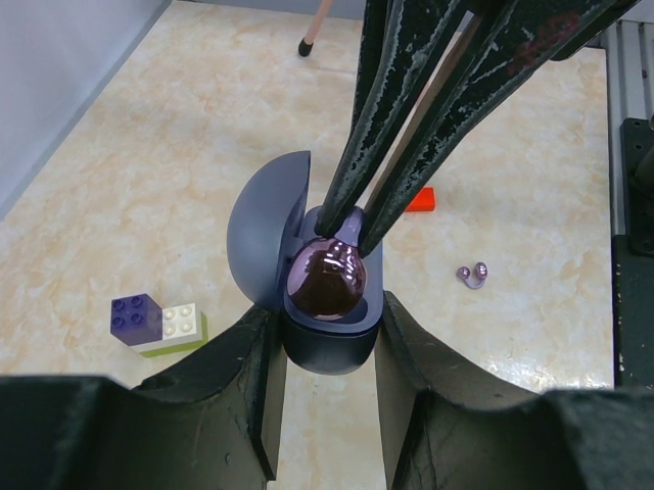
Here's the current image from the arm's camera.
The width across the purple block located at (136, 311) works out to 4.2 centimeters.
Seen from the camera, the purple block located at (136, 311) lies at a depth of 38.1 centimeters.
